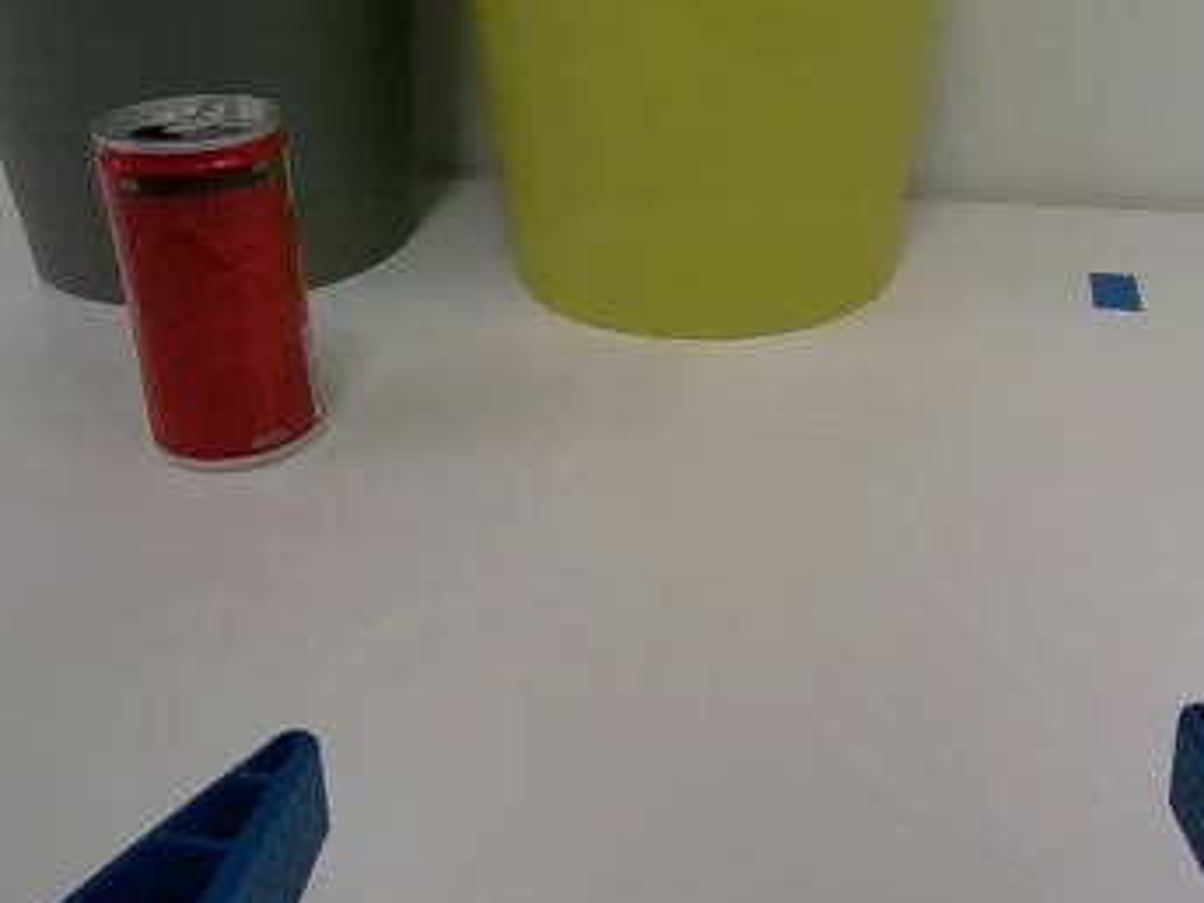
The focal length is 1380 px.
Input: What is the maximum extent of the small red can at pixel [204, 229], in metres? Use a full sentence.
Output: Along its longest axis, the small red can at pixel [204, 229] measures 0.111 metres.
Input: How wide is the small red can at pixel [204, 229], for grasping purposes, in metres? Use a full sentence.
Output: The span of the small red can at pixel [204, 229] from edge to edge is 0.049 metres.
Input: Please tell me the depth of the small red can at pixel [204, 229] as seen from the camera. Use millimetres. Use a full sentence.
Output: Measured from the camera, the small red can at pixel [204, 229] is 384 millimetres away.
